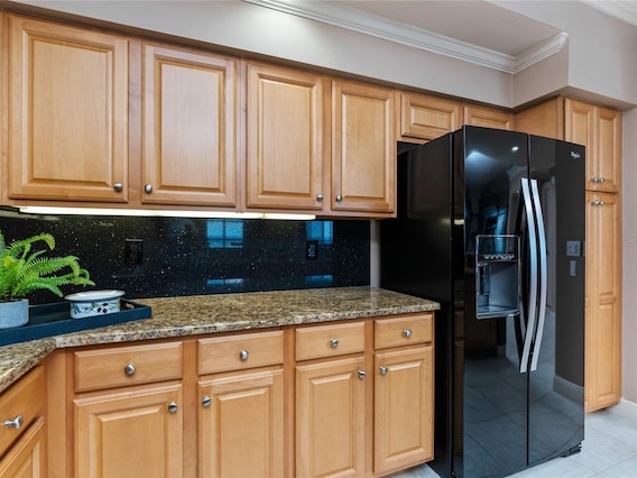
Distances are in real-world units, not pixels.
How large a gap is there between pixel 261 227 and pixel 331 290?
0.60 metres

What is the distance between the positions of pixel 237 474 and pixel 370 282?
53.4 inches

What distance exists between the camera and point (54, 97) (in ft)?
4.46

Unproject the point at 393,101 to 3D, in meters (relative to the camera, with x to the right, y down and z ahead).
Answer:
(0.44, -0.82, 2.01)

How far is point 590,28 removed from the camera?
214cm

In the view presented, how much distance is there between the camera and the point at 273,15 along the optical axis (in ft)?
5.50

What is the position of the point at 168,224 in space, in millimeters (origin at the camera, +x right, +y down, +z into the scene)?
(-829, -77, 1826)

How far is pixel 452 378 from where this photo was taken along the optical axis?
68.0 inches

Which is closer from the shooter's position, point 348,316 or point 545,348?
point 348,316

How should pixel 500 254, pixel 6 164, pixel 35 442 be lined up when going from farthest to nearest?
pixel 500 254 → pixel 6 164 → pixel 35 442

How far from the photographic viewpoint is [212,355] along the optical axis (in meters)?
1.32

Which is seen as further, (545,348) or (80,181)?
(545,348)

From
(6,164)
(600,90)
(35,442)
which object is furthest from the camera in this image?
(600,90)

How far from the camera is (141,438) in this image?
4.01 ft

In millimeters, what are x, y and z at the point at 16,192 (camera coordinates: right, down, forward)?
(-1222, -188, 1312)

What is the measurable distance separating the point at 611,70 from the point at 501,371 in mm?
2082

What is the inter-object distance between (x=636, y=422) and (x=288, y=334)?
2.64m

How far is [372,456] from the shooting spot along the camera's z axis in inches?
64.2

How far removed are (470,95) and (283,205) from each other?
146 centimetres

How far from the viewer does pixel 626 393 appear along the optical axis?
248 centimetres

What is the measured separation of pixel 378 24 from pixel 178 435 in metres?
2.24

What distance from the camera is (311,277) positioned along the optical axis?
217cm

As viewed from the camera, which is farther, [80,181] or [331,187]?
[331,187]
